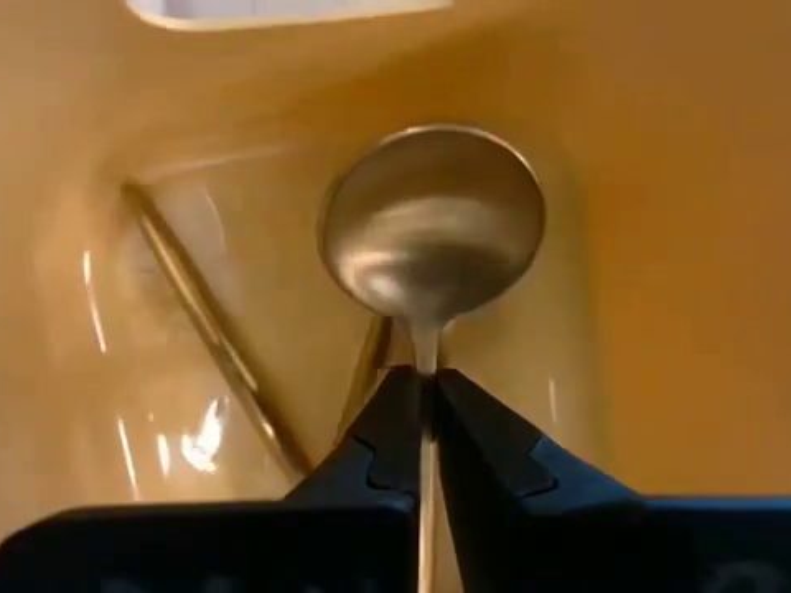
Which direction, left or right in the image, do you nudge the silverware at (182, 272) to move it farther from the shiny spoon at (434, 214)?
Left

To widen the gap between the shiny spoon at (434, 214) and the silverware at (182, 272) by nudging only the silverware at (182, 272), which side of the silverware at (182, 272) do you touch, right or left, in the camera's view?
Right

